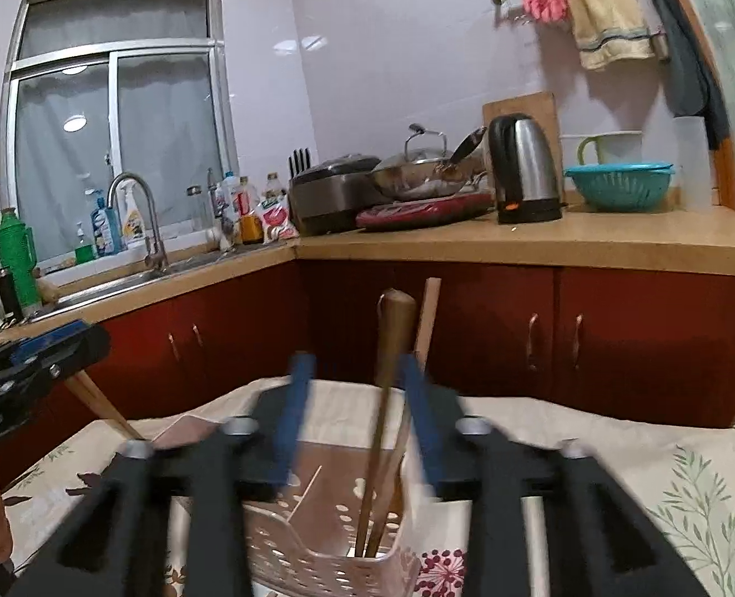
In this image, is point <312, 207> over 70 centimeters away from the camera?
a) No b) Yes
b)
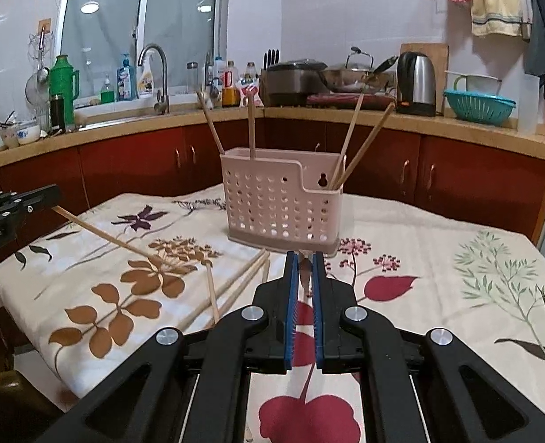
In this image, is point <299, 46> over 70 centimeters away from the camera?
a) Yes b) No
a)
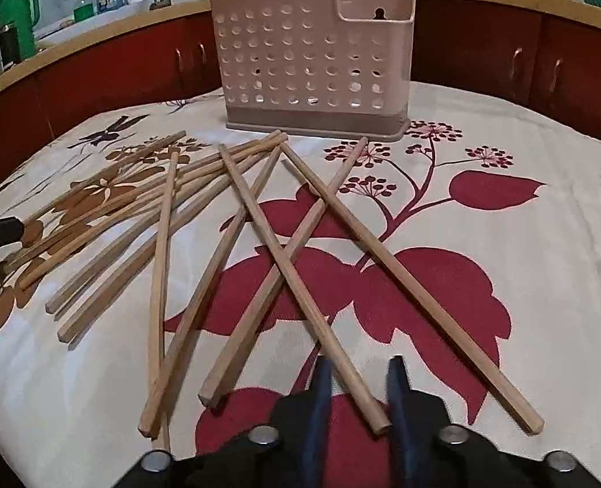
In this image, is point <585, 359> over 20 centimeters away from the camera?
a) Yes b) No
b)
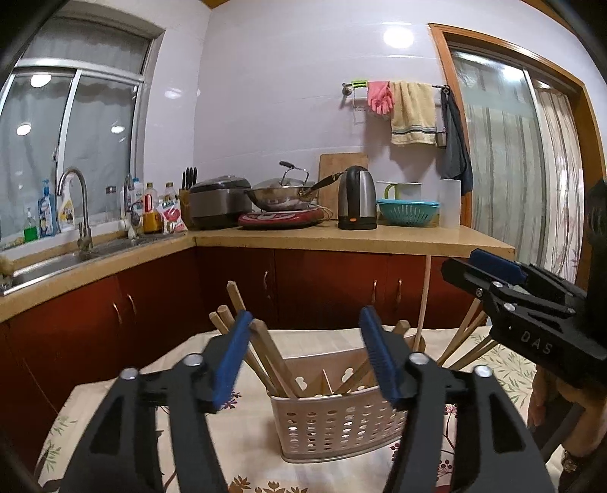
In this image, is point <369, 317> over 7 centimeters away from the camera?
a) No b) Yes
b)
